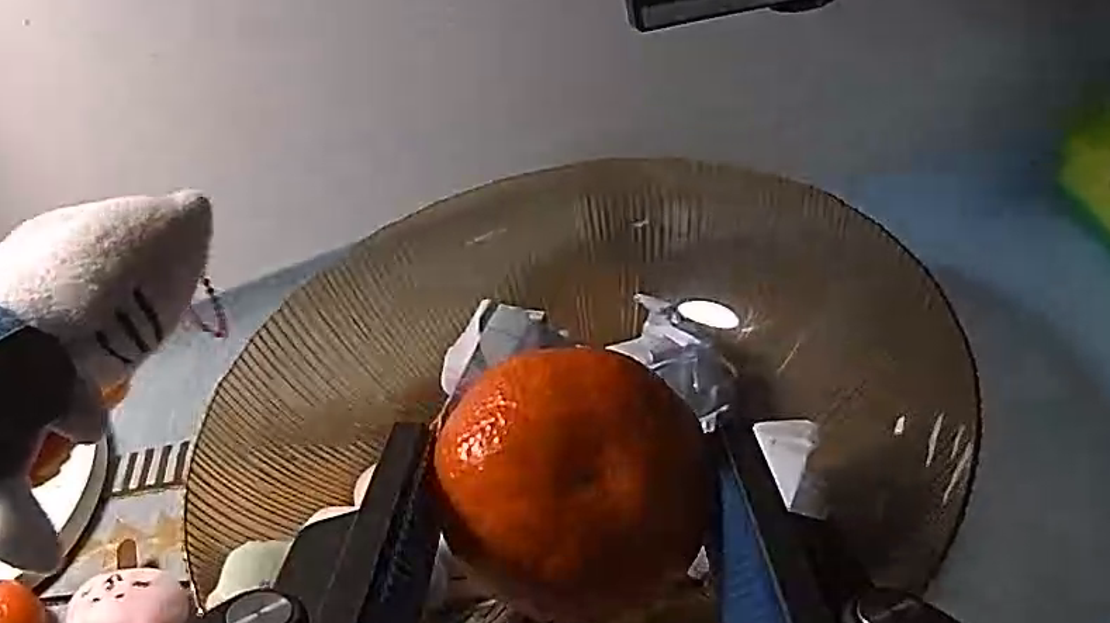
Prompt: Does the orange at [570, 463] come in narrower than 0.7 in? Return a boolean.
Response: false

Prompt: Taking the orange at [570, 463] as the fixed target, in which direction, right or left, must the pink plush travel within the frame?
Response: right

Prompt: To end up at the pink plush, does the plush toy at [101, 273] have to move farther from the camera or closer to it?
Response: farther

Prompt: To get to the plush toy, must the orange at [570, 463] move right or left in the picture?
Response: left

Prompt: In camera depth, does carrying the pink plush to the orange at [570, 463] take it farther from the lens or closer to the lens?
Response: closer

